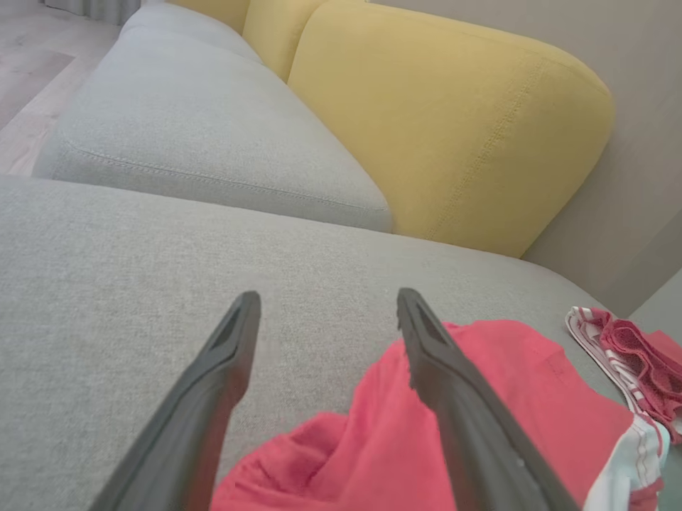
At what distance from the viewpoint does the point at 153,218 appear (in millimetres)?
290

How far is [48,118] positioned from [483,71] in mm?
1350

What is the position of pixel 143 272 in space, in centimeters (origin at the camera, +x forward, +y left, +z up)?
(22.6, 13.2, -1.1)

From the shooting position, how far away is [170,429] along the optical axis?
59 millimetres

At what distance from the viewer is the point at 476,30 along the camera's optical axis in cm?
67.7

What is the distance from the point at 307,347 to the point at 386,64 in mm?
810

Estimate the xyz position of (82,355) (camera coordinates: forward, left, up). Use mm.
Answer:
(163, 129, -50)

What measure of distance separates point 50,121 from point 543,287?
1497 mm

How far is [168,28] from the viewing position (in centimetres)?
126.4

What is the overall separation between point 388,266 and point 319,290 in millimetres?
111

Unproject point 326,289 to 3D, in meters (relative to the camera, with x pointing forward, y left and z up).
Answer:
(0.284, 0.012, -0.028)

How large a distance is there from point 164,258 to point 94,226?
6.3cm

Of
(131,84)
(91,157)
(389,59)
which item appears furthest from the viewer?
(389,59)

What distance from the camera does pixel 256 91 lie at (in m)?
0.852

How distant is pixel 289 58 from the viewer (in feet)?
4.868

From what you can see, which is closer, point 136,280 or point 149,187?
point 136,280

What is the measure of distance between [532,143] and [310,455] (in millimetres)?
618

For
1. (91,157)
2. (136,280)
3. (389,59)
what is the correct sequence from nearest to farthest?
(136,280) < (91,157) < (389,59)

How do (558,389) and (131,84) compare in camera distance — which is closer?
(558,389)

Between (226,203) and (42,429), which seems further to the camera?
(226,203)

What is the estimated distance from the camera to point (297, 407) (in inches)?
7.33

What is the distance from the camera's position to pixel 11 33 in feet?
5.583

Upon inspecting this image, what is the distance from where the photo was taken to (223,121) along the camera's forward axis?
0.588m
